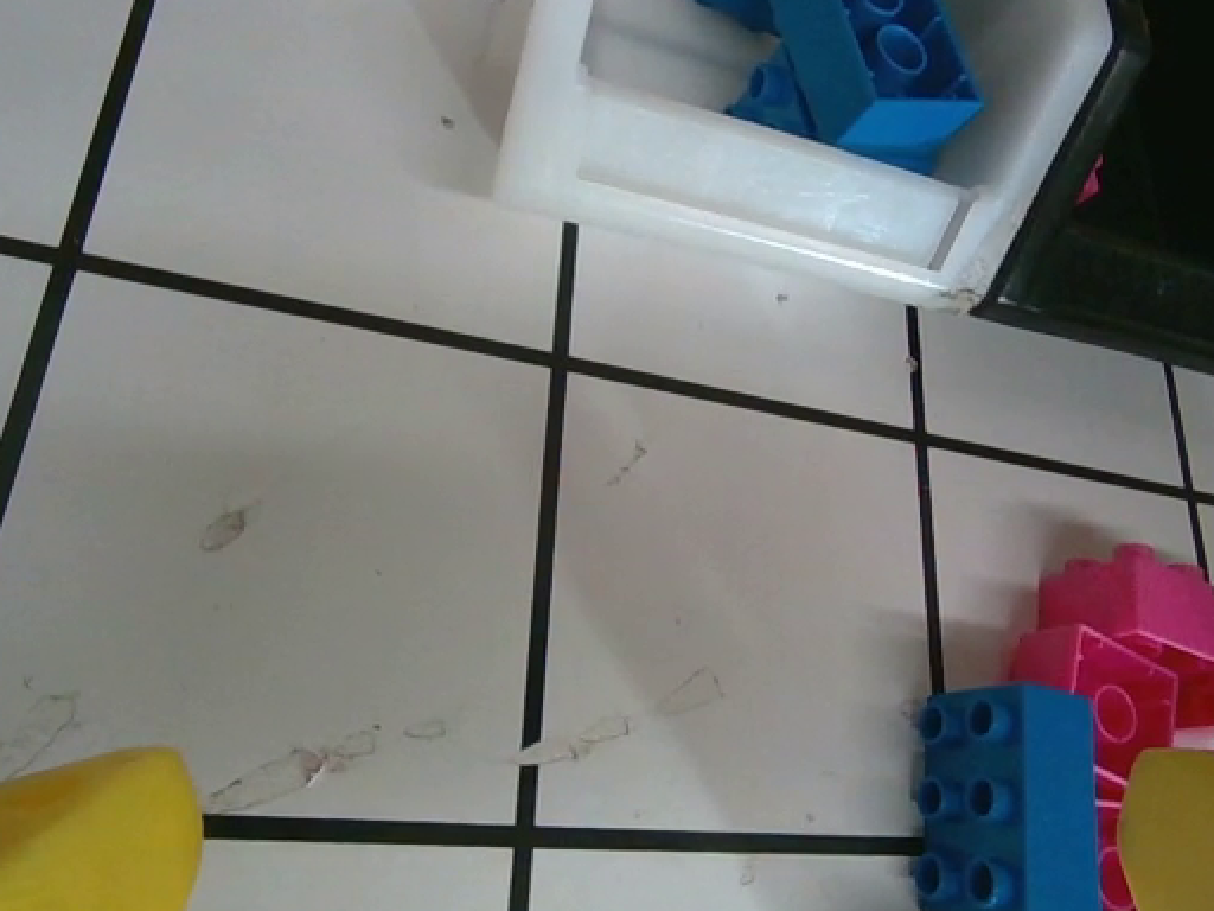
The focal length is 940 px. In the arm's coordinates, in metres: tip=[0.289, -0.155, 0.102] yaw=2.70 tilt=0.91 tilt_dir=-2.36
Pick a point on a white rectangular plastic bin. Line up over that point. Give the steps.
White rectangular plastic bin: at (617, 138)
Spot straight below the gripper: (444, 806)
Error right in the picture ~ 0.014 m
Error up in the picture ~ 0.126 m
Picture right, in the arm's axes = (cos(yaw), sin(yaw)) = (cos(2.70), sin(2.70)) = (-0.904, 0.427)
Picture up, in the arm's axes = (-sin(yaw), cos(yaw)) = (-0.427, -0.904)
Move = error right * picture right + error up * picture up = 0.014 * (-0.904, 0.427) + 0.126 * (-0.427, -0.904) = (-0.066, -0.108) m
Target = tip + move = (0.289, -0.155) + (-0.066, -0.108) = (0.223, -0.263) m
Distance to move = sqrt((-0.066)**2 + (-0.108)**2) = 0.127 m
Lined up before moving (within 0.02 m)? 0.127 >= 0.02, so no
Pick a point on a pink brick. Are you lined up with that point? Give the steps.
Pink brick: at (1160, 608)
Spot straight below the gripper: (444, 806)
Error right in the picture ~ 0.157 m
Error up in the picture ~ 0.045 m
Picture right, in the arm's axes = (cos(yaw), sin(yaw)) = (cos(2.70), sin(2.70)) = (-0.904, 0.427)
Picture up, in the arm's axes = (-sin(yaw), cos(yaw)) = (-0.427, -0.904)
Move = error right * picture right + error up * picture up = 0.157 * (-0.904, 0.427) + 0.045 * (-0.427, -0.904) = (-0.161, 0.026) m
Target = tip + move = (0.289, -0.155) + (-0.161, 0.026) = (0.128, -0.129) m
Distance to move = sqrt((-0.161)**2 + 0.026**2) = 0.163 m
Lined up (within 0.02 m)? 0.163 >= 0.02, so no
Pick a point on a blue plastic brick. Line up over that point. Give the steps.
Blue plastic brick: at (1008, 786)
Spot straight below the gripper: (444, 806)
Error right in the picture ~ 0.108 m
Error up in the picture ~ 0.005 m
Picture right, in the arm's axes = (cos(yaw), sin(yaw)) = (cos(2.70), sin(2.70)) = (-0.904, 0.427)
Picture up, in the arm's axes = (-sin(yaw), cos(yaw)) = (-0.427, -0.904)
Move = error right * picture right + error up * picture up = 0.108 * (-0.904, 0.427) + 0.005 * (-0.427, -0.904) = (-0.100, 0.042) m
Target = tip + move = (0.289, -0.155) + (-0.100, 0.042) = (0.189, -0.113) m
Distance to move = sqrt((-0.100)**2 + 0.042**2) = 0.108 m
Lined up before moving (within 0.02 m)? 0.108 >= 0.02, so no
